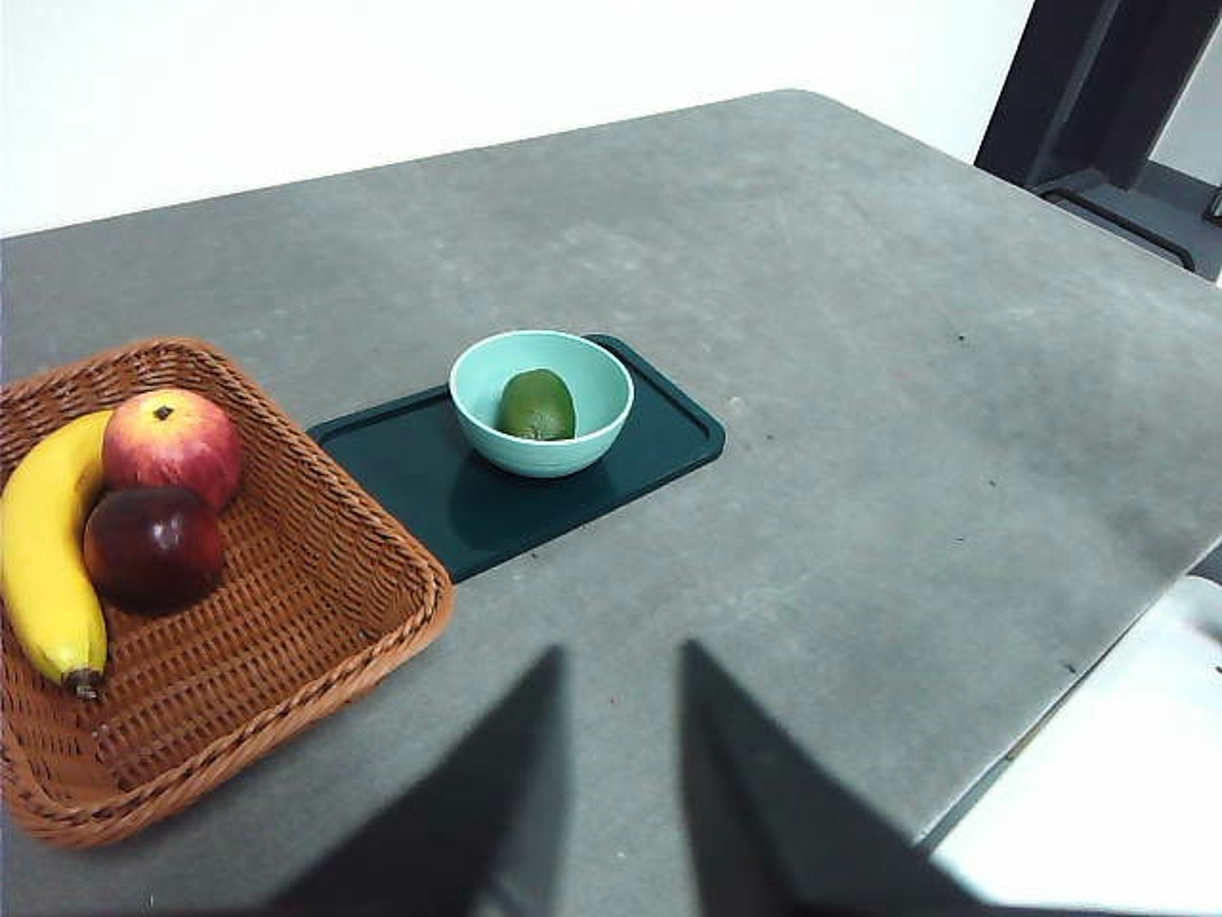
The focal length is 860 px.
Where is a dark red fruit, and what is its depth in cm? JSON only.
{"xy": [155, 547], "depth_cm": 42.5}
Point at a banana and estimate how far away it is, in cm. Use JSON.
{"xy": [42, 562], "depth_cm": 42.1}
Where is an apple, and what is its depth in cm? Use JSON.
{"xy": [174, 446], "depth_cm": 45.9}
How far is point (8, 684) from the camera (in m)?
0.381
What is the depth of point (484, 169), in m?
0.908
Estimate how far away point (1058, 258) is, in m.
0.927
